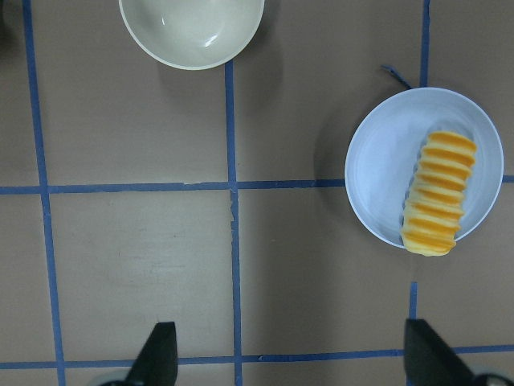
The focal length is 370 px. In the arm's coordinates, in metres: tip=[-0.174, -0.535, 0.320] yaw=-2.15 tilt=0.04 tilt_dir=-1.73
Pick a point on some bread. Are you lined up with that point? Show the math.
Bread: at (432, 212)
Going straight down, the gripper lands at: (260, 214)
Gap right in the picture ≈ 0.201 m
Gap up in the picture ≈ 0.006 m
Picture right, in the arm's axes = (cos(yaw), sin(yaw)) = (cos(-2.15), sin(-2.15)) = (-0.547, -0.837)
Picture up, in the arm's axes = (-sin(yaw), cos(yaw)) = (0.837, -0.547)
Move = gap right × picture right + gap up × picture up = 0.201 × (-0.547, -0.837) + 0.006 × (0.837, -0.547) = (-0.105, -0.172) m
Goal = tip + move = (-0.174, -0.535) + (-0.105, -0.172) = (-0.279, -0.707) m
Distance to move = √((-0.105)² + (-0.172)²) = 0.202 m
Lined up (within 0.02 m)? 0.202 ≥ 0.02, so no
